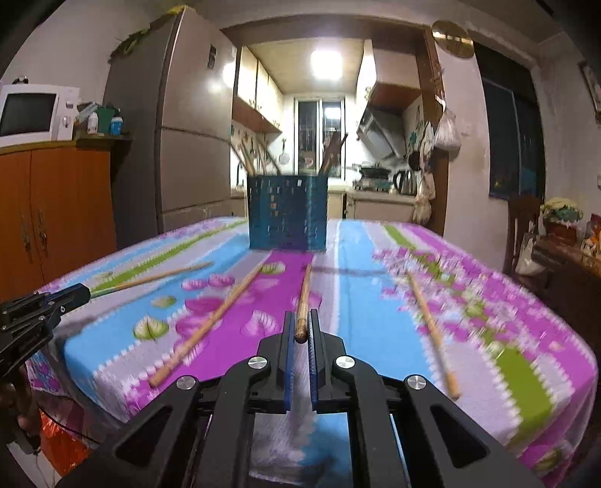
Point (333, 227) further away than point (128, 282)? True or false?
true
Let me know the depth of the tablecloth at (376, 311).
approximately 21.3 centimetres
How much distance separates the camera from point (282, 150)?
approximately 337.7 centimetres
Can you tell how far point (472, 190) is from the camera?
approximately 117.1 centimetres
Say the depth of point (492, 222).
approximately 119.4 centimetres
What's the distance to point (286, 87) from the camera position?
approximately 288.2 centimetres
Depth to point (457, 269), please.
approximately 31.6 centimetres
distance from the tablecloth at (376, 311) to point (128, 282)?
approximately 32.6 centimetres
